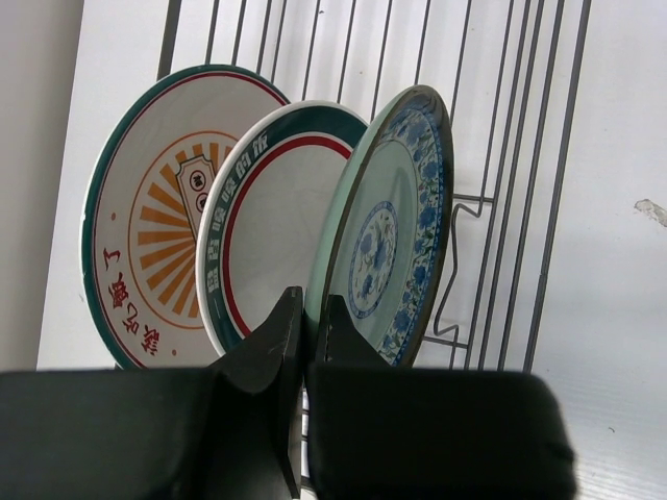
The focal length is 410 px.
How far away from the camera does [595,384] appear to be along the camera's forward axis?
297mm

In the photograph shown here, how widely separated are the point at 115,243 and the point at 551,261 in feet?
0.959

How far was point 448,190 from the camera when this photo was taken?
0.714 ft

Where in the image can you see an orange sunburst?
(157, 219)

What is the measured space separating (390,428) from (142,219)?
211 millimetres

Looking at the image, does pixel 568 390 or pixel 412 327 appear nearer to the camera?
pixel 412 327

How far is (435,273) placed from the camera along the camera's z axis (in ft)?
0.767

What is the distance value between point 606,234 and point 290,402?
307 millimetres

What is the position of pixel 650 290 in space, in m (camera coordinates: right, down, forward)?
(0.228, 0.026, 0.290)

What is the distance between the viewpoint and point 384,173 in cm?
16.8

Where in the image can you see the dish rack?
[563, 156]

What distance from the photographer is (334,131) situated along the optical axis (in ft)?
0.840

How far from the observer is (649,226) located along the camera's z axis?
0.291 meters

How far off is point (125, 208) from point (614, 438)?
0.355m

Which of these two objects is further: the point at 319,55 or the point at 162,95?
the point at 319,55

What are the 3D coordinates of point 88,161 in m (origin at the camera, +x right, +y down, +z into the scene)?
(-0.255, -0.095, 0.421)

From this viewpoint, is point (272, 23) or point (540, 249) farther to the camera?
point (272, 23)

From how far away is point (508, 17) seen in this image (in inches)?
12.59

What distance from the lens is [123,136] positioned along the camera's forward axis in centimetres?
18.2
